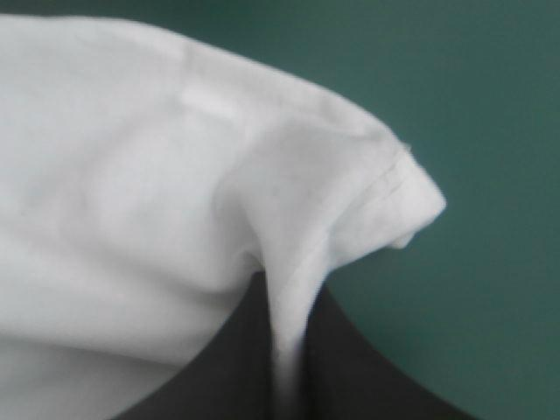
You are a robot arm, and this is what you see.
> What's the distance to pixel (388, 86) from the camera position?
about 7.2 inches
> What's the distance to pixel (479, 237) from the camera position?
about 6.9 inches
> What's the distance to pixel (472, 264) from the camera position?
about 6.8 inches
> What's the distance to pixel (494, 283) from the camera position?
about 6.8 inches
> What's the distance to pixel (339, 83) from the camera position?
about 7.2 inches
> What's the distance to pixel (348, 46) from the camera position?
about 7.3 inches
